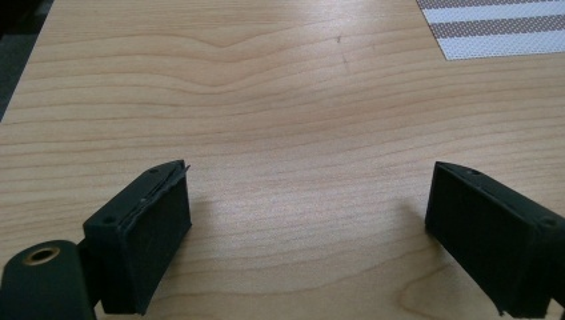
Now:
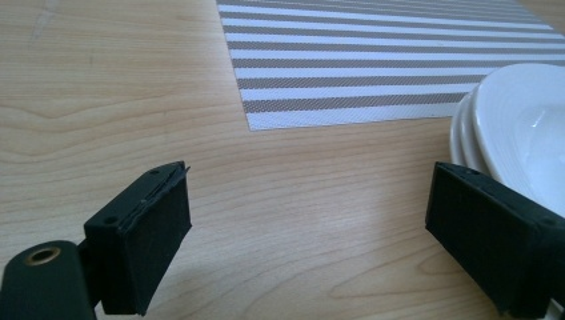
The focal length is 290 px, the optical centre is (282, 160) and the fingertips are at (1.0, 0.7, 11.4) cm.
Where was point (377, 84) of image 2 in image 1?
out of view
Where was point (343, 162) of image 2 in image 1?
out of view
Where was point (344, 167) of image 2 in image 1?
out of view
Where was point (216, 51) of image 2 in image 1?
out of view
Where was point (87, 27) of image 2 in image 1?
out of view
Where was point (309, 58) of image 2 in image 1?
out of view
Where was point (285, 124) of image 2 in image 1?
[492, 52]
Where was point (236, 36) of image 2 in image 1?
out of view
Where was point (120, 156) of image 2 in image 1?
[301, 88]
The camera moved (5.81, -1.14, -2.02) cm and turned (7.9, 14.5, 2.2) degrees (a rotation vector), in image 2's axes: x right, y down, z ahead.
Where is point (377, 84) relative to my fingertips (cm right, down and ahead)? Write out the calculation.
Same point in image 1: out of view, so can't triangulate
Depth ≈ 23.0 cm
Right of the camera = (x - centre x) * depth / focal length = (377 - 282) * 23.0 / 290 = 7.5 cm
Down from the camera = (y - centre y) * depth / focal length = (84 - 160) * 23.0 / 290 = -6.0 cm
From the fingertips = (right, down, depth) - fingertips = (7.5, -6.0, 23.0) - (1.0, 0.7, 11.4) = (6.5, -6.7, 11.6) cm
Between the fingers? no
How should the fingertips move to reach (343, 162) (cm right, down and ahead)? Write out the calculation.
Same point in image 1: out of view, so can't triangulate
Depth ≈ 17.6 cm
Right of the camera = (x - centre x) * depth / focal length = (343 - 282) * 17.6 / 290 = 3.7 cm
Down from the camera = (y - centre y) * depth / focal length = (162 - 160) * 17.6 / 290 = 0.1 cm
From the fingertips = (right, down, depth) - fingertips = (3.7, 0.1, 17.6) - (1.0, 0.7, 11.4) = (2.7, -0.6, 6.2) cm
Between the fingers? no
